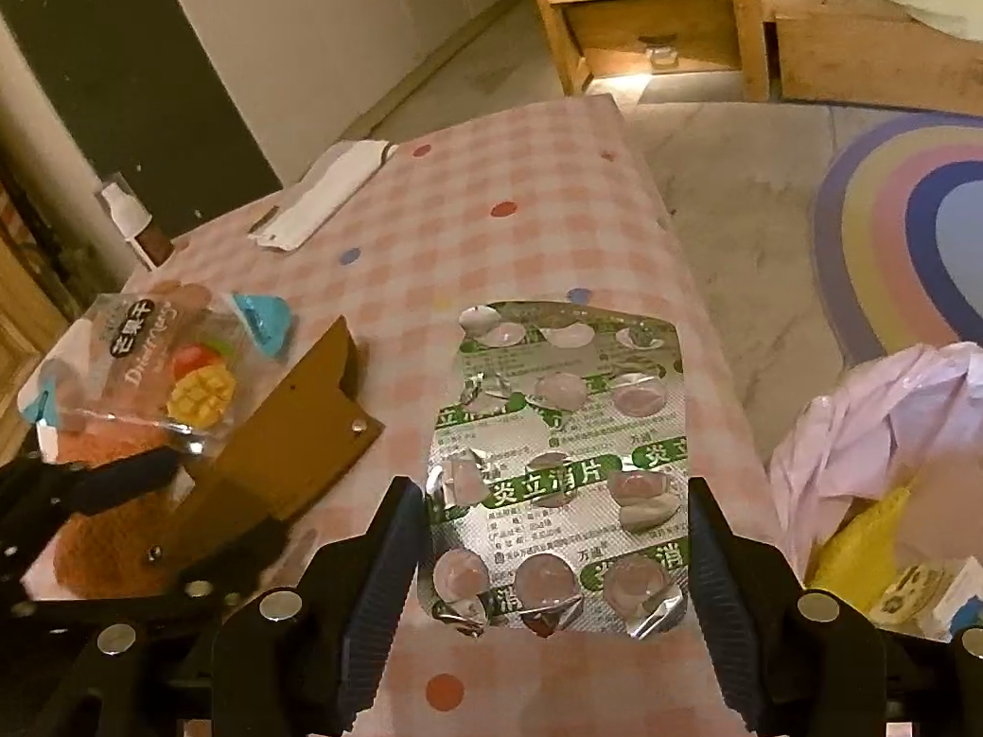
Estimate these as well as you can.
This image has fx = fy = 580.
- grip width for the foil blister pack: 5 cm
- distance from camera to the foil blister pack: 12 cm
